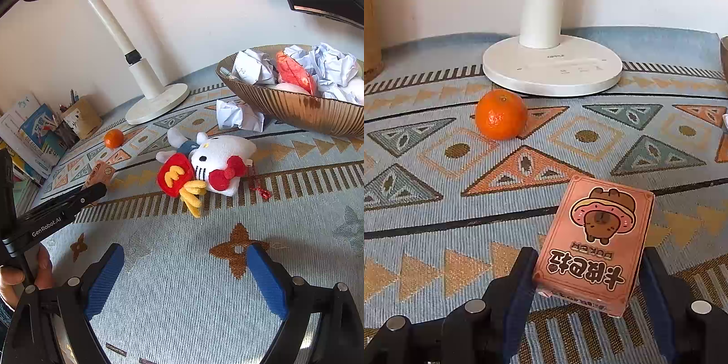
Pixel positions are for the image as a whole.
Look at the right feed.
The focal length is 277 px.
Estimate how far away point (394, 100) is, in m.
0.22
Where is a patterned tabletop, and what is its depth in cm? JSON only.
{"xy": [387, 287], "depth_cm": 10.9}
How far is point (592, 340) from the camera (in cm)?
11.3
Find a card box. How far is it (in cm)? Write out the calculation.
Position in the image: (595, 243)
Opposite edges: (550, 229), (641, 257)
Span in pixels = √((641 - 550)² + (257 - 229)²) = 95 px
Physical span ≈ 4.0 cm
Depth = focal length × physical span / span in pixels = 277 × 4.0 / 95 = 11.7 cm
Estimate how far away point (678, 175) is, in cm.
19.9
